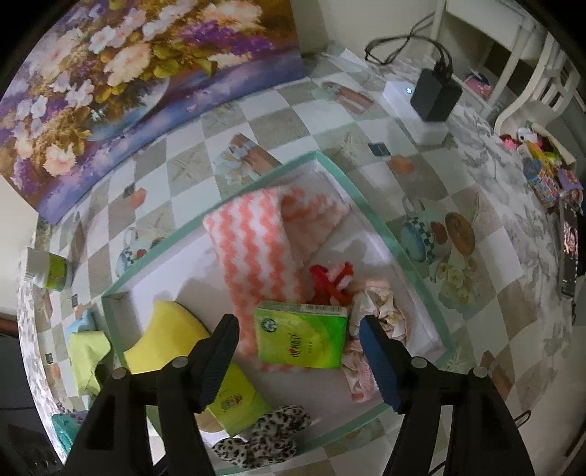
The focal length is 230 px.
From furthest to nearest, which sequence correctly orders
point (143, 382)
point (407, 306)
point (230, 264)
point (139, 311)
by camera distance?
point (139, 311) > point (407, 306) > point (230, 264) > point (143, 382)

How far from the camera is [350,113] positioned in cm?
25.2

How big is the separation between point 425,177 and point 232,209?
222 millimetres

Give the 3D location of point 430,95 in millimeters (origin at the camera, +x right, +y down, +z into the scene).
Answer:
(158, -192, 179)

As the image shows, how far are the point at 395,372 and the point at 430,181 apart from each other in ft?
0.794

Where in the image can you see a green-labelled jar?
(51, 271)

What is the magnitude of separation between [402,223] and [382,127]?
0.139 m

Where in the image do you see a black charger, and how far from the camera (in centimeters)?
(436, 95), 17.0 centimeters

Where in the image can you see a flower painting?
(128, 73)

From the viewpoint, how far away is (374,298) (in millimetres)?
175

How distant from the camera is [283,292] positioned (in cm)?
16.6

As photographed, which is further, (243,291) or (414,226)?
(414,226)

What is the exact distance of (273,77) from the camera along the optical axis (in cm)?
27.0

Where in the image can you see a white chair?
(531, 92)

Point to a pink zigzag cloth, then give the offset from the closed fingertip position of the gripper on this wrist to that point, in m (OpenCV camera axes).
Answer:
(252, 234), offset (-0.033, -0.053, 0.032)

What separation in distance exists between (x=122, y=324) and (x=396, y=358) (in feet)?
0.936

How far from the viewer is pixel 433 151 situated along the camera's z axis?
23.7cm

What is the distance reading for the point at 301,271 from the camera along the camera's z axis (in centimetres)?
20.2

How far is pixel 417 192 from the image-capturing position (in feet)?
0.730

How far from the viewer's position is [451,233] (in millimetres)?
209

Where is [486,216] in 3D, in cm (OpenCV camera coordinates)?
(24.3, -5.3, 20.9)

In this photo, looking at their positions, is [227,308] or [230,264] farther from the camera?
[227,308]
